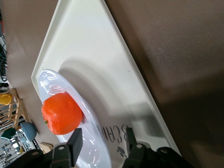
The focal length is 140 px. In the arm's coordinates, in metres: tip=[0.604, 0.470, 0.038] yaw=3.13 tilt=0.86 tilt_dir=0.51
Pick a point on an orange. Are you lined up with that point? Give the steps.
Orange: pixel (61, 113)
Where the gripper would land if lowered straight down: (122, 119)
Gap right in the image ~ -0.084 m
Gap up in the image ~ -0.009 m (as if seen from straight overhead; perspective puts the point's pixel above the landing spot)
Image right, in the arm's axes = (cos(yaw), sin(yaw)) = (cos(3.13), sin(3.13)) = (-1.000, 0.012)
Image up, in the arm's axes = (-sin(yaw), cos(yaw)) = (-0.012, -1.000)
Move = gap right * image right + gap up * image up = -0.084 * (-1.000, 0.012) + (-0.009) * (-0.012, -1.000) = (0.084, 0.008) m
Goal = tip + move = (0.604, 0.470) + (0.084, 0.008) = (0.688, 0.478) m
Distance to move = sqrt(0.084**2 + 0.008**2) = 0.084 m
Lined up (within 0.02 m)? 0.084 >= 0.02, so no
